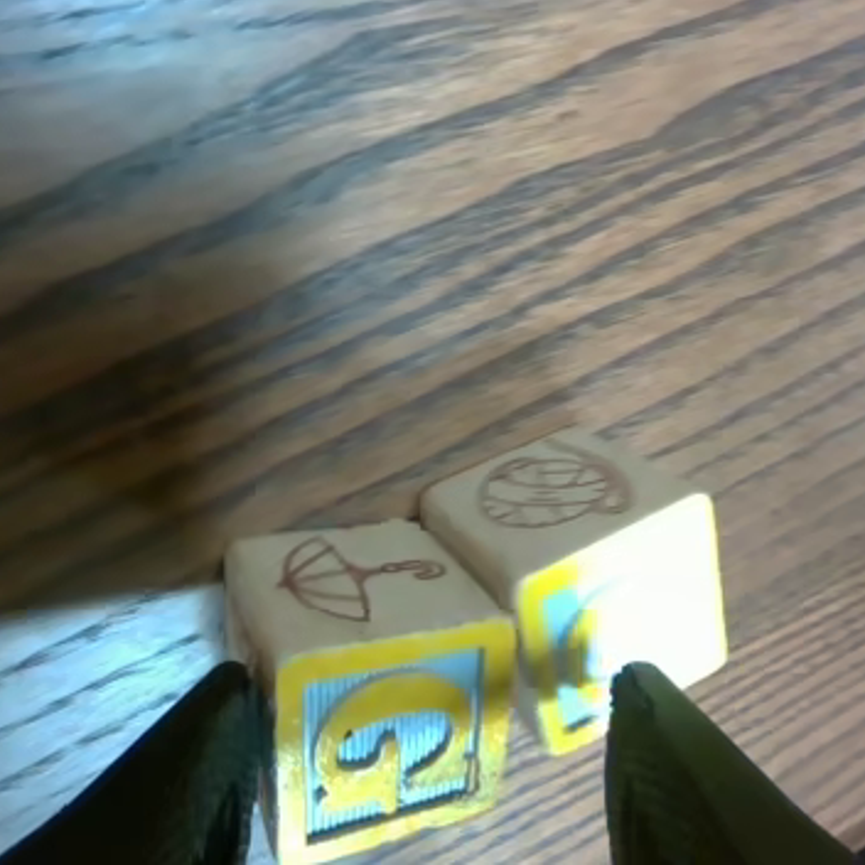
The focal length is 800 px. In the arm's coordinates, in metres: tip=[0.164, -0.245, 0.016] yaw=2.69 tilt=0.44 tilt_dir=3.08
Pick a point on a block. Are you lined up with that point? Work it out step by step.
Block: at (581, 532)
Where the gripper would land: (414, 706)
Error right in the image ≈ 0.024 m
Error up in the image ≈ 0.017 m
Image right, in the arm's axes = (cos(yaw), sin(yaw)) = (cos(2.69), sin(2.69)) = (-0.900, 0.436)
Image up, in the arm's axes = (-sin(yaw), cos(yaw)) = (-0.436, -0.900)
Move = error right × image right + error up × image up = 0.024 × (-0.900, 0.436) + 0.017 × (-0.436, -0.900) = (-0.029, -0.005) m
Goal = tip + move = (0.164, -0.245) + (-0.029, -0.005) = (0.135, -0.250) m
Distance to move = √((-0.029)² + (-0.005)²) = 0.029 m
Lined up (within 0.02 m)? 0.029 ≥ 0.02, so no
